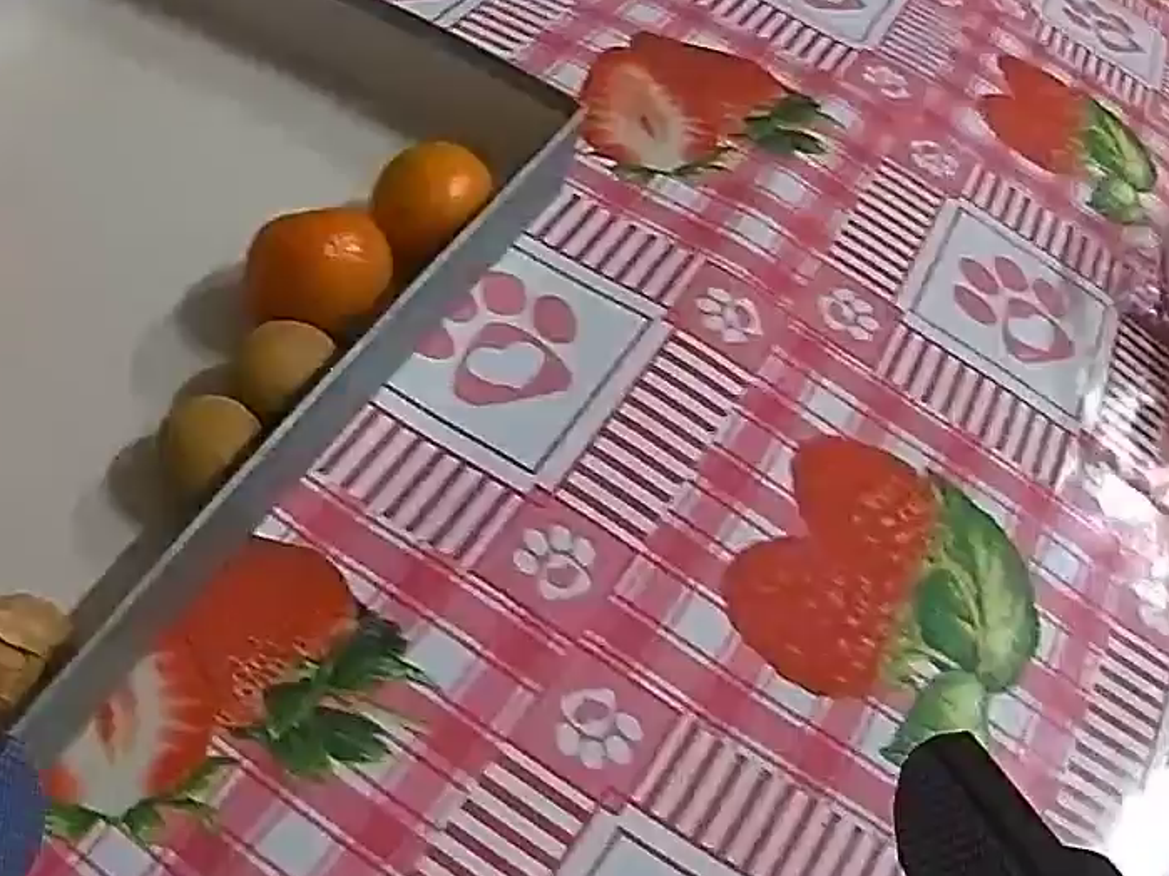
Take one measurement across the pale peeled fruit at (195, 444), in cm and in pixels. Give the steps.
Physical size ≈ 2.2 cm
Edge pixels: (169, 476), (234, 400)
Size in the image = √((234 − 169)² + (476 − 400)²) = 100 px
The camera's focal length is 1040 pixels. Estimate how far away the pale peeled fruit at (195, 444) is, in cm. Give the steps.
Distance = focal length × physical size ÷ size in the image = 1040 × 2.2 ÷ 100 = 22.9 cm
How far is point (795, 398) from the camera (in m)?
0.27
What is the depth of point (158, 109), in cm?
30.2
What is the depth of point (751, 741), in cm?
22.1
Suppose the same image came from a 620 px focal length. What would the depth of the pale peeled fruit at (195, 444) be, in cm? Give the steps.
Distance = focal length × physical size ÷ size in the image = 620 × 2.2 ÷ 100 = 13.6 cm
